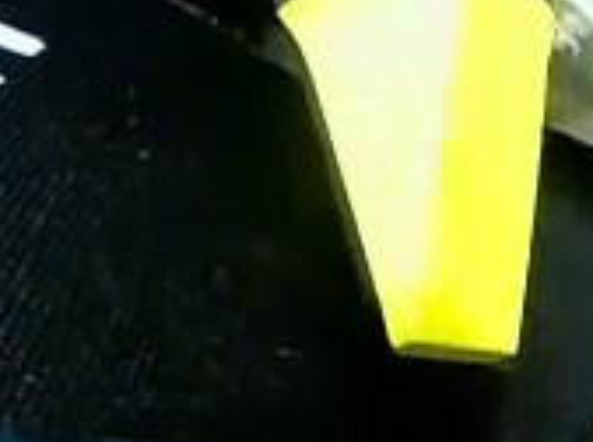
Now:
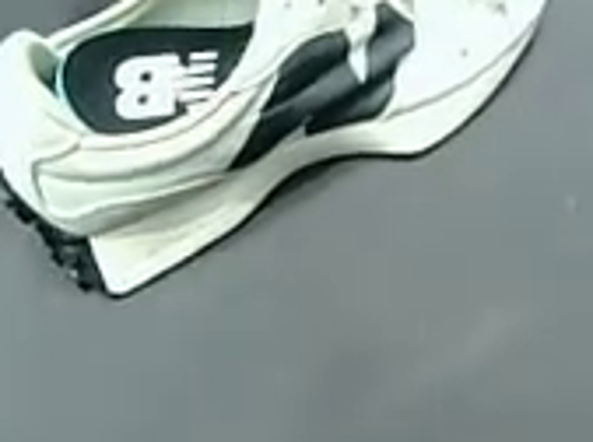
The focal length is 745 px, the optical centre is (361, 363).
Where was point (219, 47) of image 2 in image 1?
hidden
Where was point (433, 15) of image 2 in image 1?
out of view
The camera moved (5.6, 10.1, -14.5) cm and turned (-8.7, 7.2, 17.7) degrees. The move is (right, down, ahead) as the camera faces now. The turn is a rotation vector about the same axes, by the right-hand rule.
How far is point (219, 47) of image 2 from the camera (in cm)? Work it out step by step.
Match in image 1: hidden, so can't triangulate
Depth ≈ 29.9 cm
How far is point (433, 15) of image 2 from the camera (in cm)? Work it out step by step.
Match in image 1: out of view, so can't triangulate
Depth ≈ 29.9 cm
